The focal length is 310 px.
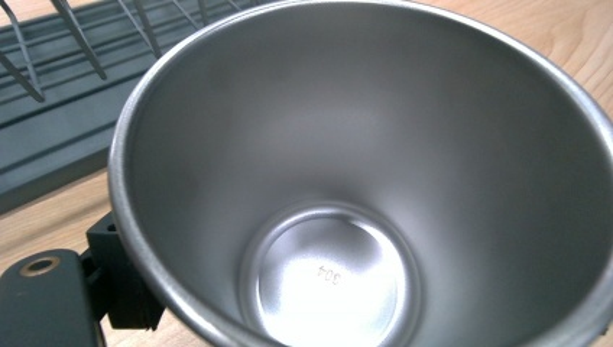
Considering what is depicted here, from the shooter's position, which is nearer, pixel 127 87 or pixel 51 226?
pixel 51 226

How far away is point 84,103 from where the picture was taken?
0.591ft

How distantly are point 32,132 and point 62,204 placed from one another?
43 millimetres

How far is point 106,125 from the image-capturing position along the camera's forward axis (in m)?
0.175

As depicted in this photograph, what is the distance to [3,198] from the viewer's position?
0.156m

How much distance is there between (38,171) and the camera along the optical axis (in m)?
0.160

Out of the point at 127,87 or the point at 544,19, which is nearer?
the point at 127,87

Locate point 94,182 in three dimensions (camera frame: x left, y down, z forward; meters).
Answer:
(0.117, 0.005, 0.172)

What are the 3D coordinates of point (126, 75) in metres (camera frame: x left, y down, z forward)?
(0.112, -0.061, 0.193)

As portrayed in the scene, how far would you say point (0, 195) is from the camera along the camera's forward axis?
0.155 metres

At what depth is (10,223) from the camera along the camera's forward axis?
0.518 feet

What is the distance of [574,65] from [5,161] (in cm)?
37.9

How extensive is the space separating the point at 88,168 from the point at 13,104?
58 mm

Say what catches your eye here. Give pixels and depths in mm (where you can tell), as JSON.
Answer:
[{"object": "empty basket", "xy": [58, 109], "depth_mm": 177}, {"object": "empty mug", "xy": [347, 158]}]

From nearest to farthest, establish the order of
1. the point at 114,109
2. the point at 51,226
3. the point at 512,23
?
the point at 51,226, the point at 114,109, the point at 512,23

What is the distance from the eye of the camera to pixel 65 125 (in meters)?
0.172

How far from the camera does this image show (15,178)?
6.15 inches

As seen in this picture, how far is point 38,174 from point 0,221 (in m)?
0.030
